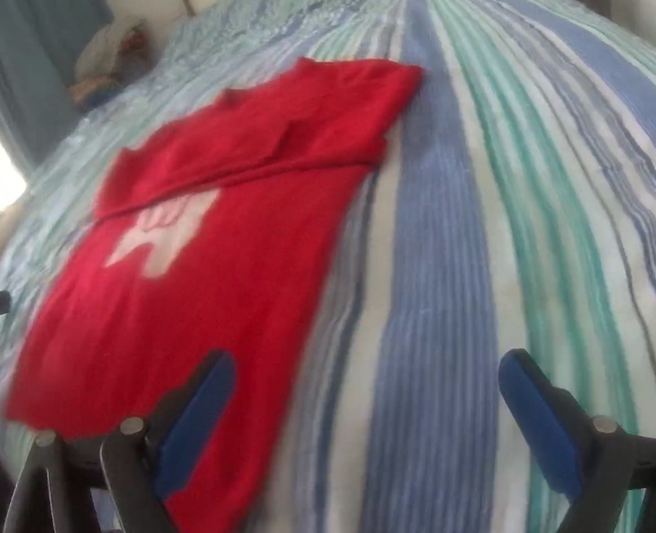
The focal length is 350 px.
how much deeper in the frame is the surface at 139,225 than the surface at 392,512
8.0 in
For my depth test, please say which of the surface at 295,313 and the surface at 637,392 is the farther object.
The surface at 295,313
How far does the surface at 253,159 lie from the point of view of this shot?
11.7 in
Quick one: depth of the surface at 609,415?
3.8 in
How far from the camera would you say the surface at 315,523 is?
4.6 in
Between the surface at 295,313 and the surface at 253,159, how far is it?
6.9 in
